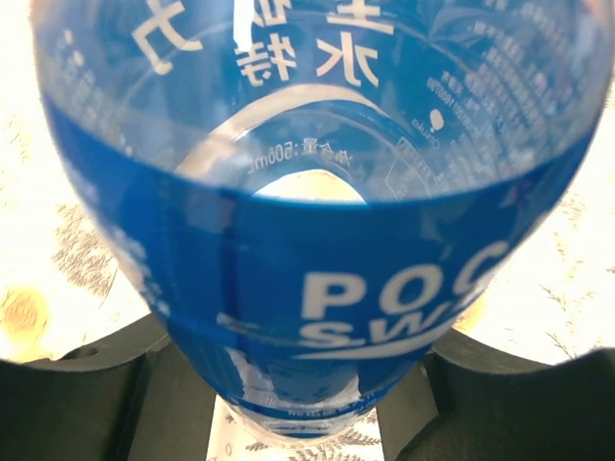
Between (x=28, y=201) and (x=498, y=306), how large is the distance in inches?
10.66

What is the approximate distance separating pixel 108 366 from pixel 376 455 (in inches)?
7.81

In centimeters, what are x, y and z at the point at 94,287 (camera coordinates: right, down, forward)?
(-11.9, 3.2, 21.3)

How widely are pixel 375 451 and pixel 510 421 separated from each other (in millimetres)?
192

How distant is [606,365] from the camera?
0.123 feet

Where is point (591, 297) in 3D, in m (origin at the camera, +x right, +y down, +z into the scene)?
(0.162, 0.038, 0.223)

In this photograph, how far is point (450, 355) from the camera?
7.3cm

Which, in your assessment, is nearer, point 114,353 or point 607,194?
point 114,353

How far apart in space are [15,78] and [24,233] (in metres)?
0.09

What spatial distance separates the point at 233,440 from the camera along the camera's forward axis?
8.41 inches

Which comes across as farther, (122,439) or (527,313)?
(527,313)

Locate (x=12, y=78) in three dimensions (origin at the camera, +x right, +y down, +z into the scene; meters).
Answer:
(-0.166, -0.086, 0.215)

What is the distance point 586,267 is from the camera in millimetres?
224

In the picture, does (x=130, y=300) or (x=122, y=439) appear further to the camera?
(x=130, y=300)

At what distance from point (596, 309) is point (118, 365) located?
0.25 meters

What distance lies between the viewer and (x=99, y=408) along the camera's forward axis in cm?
5.9

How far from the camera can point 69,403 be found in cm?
5.1

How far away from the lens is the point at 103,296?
0.700 feet

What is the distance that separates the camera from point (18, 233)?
0.21 meters

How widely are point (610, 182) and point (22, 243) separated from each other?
0.34 m

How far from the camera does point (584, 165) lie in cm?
22.6
